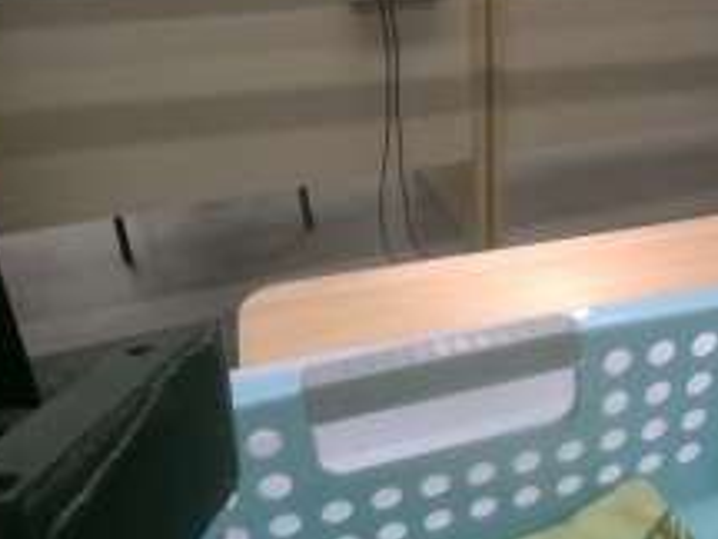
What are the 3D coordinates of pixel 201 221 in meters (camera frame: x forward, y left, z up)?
(1.855, 0.370, 0.114)

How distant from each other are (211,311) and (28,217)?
0.363 meters

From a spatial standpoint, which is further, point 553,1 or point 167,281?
point 167,281

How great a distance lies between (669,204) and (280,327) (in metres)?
1.594

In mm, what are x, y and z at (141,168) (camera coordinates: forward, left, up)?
(1351, 367, 174)

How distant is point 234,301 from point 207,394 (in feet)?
4.901

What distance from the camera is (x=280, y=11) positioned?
1.258 m

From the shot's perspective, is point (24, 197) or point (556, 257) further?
point (24, 197)

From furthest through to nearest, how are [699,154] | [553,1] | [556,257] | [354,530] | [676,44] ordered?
[699,154], [676,44], [553,1], [556,257], [354,530]

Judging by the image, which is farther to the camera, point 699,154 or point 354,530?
point 699,154

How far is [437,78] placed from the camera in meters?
1.380

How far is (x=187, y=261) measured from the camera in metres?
1.709

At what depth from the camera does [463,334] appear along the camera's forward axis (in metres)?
0.207

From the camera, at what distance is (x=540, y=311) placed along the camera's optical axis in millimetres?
384

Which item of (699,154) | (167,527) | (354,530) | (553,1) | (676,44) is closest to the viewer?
(167,527)

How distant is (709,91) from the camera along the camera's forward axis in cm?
153.5

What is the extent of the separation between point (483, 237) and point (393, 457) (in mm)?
1429

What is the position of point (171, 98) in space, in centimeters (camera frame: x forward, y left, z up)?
(129.6, 30.4, 28.4)

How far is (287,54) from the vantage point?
1.295 metres

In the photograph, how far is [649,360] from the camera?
21.1cm

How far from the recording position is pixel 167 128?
4.336 feet

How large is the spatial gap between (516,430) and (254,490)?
7.9cm
